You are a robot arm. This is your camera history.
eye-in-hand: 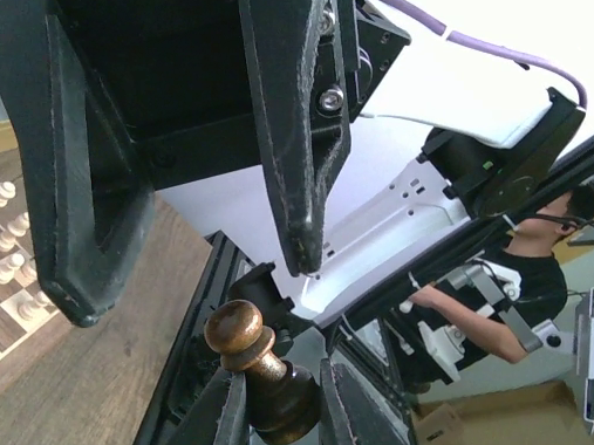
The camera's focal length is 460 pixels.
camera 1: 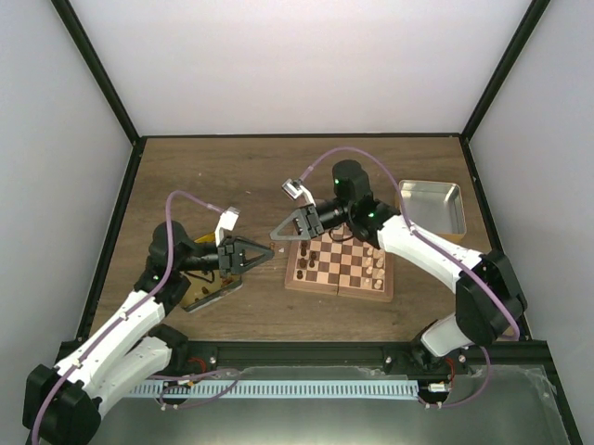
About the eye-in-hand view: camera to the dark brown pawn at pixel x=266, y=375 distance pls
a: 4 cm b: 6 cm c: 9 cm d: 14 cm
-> c: 9 cm
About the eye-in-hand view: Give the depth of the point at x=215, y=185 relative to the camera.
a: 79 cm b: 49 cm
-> a: 79 cm
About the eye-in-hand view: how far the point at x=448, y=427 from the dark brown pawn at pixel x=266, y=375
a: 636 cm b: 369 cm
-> b: 369 cm
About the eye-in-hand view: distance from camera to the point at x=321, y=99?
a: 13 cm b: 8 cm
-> a: 13 cm
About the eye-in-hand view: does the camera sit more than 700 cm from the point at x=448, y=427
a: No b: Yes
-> a: No
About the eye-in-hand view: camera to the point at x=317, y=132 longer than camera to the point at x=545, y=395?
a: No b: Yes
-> a: No
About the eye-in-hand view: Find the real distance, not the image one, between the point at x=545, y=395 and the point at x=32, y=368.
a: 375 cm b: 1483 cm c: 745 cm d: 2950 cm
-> a: 375 cm
